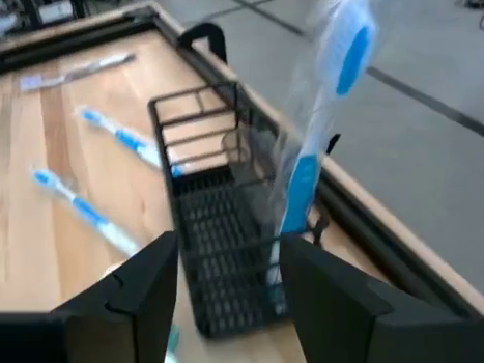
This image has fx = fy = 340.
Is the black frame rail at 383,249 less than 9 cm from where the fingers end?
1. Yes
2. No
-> 2
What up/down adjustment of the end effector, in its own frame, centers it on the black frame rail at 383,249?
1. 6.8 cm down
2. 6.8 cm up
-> 1
